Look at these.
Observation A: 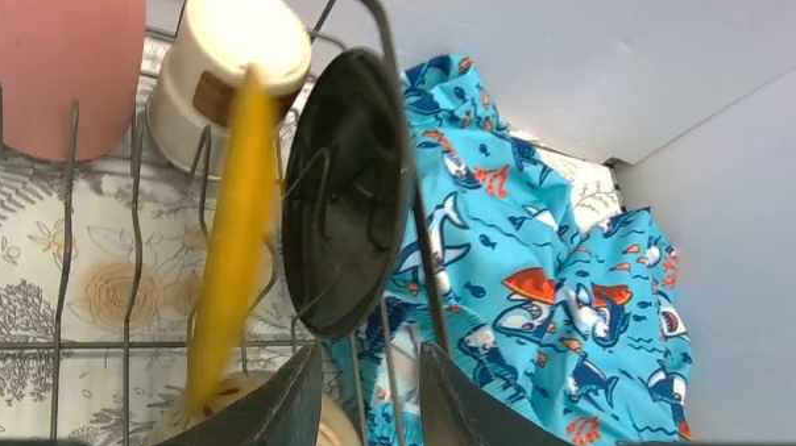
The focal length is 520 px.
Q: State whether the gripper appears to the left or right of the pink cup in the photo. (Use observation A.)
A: right
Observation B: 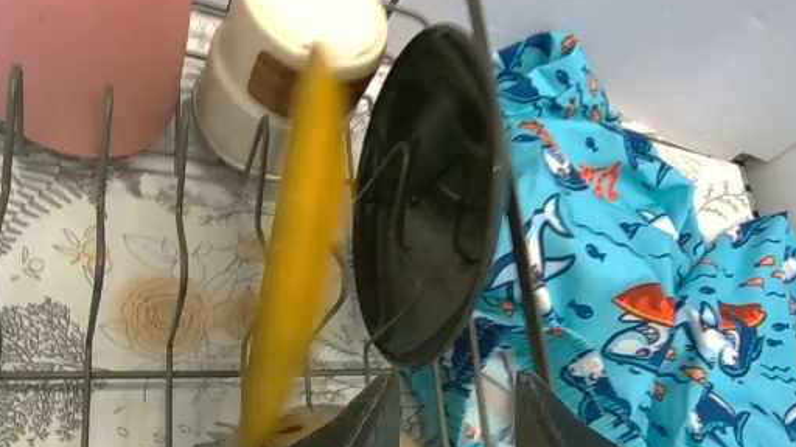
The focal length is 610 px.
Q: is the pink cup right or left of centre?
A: left
